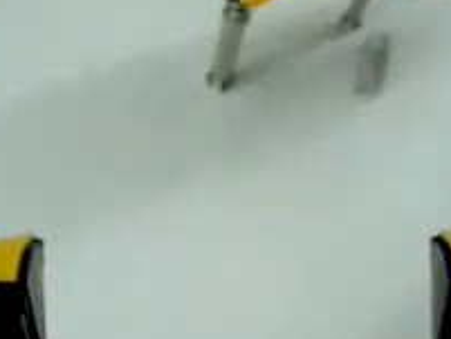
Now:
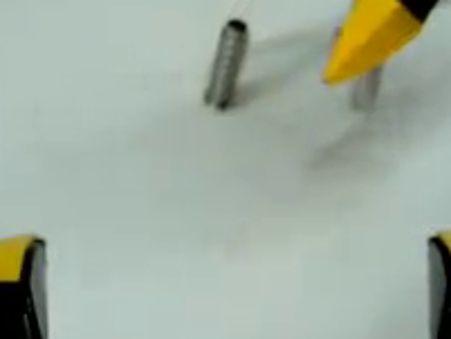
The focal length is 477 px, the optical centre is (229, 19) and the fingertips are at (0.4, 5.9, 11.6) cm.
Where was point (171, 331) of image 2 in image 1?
[174, 319]
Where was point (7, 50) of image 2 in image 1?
[10, 37]
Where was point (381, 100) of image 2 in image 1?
[386, 87]
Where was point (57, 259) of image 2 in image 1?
[55, 256]
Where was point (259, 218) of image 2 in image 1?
[261, 203]
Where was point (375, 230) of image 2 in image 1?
[380, 217]
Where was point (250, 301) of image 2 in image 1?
[253, 288]
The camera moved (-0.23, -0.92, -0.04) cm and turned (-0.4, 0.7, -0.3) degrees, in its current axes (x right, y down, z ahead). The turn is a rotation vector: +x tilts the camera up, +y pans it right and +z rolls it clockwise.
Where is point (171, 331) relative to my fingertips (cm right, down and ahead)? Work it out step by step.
In image 1: (174, 319)
Lens distortion: too large to triangulate
Depth ≈ 16.7 cm
Right of the camera ≈ -2.4 cm
Down from the camera ≈ 13.0 cm
From the fingertips = (right, down, depth) − fingertips = (-2.4, 13.0, 16.7) − (0.4, 5.9, 11.6) = (-2.8, 7.1, 5.1) cm
Would the fingertips close on that exact spot? no
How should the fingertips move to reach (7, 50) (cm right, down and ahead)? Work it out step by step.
In image 1: (10, 37)
Lens distortion: too large to triangulate
Depth ≈ 27.0 cm
Right of the camera ≈ -13.6 cm
Down from the camera ≈ 1.9 cm
From the fingertips = (right, down, depth) − fingertips = (-13.6, 1.9, 27.0) − (0.4, 5.9, 11.6) = (-14.0, -4.0, 15.4) cm
Would the fingertips close on that exact spot? no
